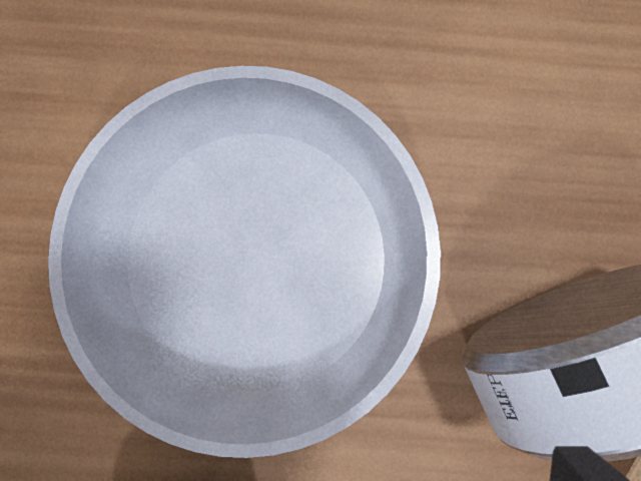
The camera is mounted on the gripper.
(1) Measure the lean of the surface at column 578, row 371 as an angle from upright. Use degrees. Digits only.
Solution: 56
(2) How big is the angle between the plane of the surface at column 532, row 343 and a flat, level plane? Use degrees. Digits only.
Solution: 90
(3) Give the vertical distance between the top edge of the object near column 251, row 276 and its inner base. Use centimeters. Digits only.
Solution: 3.1
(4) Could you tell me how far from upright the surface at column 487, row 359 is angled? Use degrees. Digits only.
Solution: 11
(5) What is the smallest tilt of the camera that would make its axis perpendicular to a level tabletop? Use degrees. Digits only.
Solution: 4
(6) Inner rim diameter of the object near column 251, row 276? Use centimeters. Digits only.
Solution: 12.9
